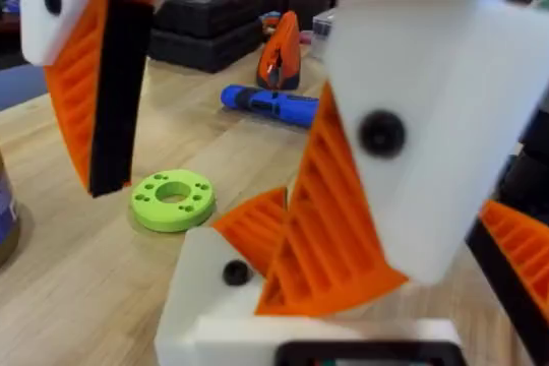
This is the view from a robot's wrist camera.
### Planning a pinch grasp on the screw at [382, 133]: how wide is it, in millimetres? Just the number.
11

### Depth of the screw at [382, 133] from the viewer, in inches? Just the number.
3.4

